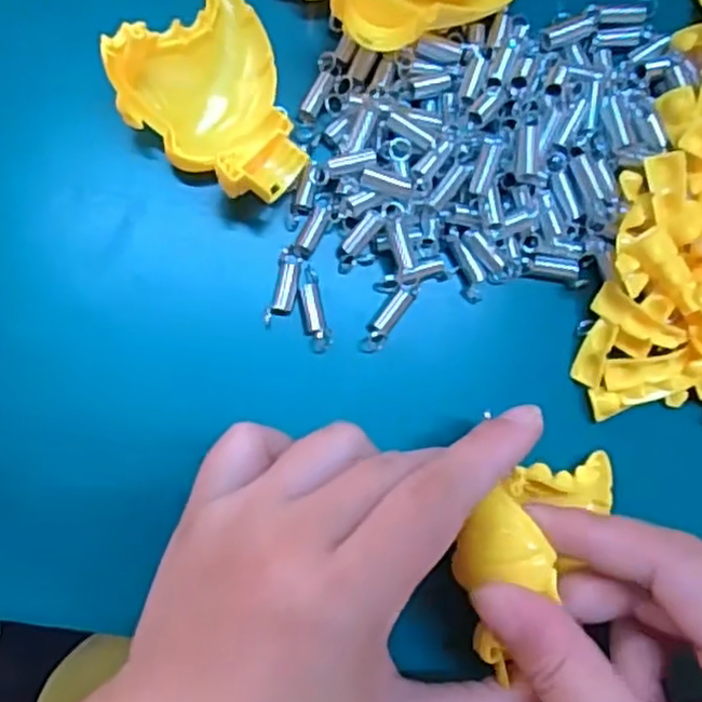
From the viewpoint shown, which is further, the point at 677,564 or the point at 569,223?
the point at 569,223

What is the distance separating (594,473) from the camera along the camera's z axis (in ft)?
0.819

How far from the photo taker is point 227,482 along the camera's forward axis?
0.223 m

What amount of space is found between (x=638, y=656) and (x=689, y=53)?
197 millimetres

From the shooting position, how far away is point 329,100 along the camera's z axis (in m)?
0.249

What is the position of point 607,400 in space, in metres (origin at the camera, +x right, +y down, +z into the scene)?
(0.088, 0.017, 0.260)

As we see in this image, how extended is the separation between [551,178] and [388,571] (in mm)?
140

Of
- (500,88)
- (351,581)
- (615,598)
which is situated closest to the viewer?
(351,581)

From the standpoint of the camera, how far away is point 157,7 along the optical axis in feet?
0.859

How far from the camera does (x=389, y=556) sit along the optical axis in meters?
0.194

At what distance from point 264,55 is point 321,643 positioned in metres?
0.181

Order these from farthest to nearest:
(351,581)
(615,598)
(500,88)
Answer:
(500,88) → (615,598) → (351,581)

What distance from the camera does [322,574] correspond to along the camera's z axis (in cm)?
19.1

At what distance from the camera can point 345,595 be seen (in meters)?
0.188

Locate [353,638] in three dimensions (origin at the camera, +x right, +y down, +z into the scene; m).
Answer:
(0.001, 0.075, 0.189)

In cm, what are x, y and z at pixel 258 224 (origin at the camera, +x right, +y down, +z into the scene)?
(-3.4, -4.6, 26.8)

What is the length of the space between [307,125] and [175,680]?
17.9 centimetres

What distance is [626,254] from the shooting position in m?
0.242

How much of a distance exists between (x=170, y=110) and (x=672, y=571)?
19.9 cm

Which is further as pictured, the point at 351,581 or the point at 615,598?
the point at 615,598

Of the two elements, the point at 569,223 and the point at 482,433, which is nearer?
the point at 482,433

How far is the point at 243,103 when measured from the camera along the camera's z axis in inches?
9.58

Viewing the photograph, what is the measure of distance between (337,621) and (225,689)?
0.036m
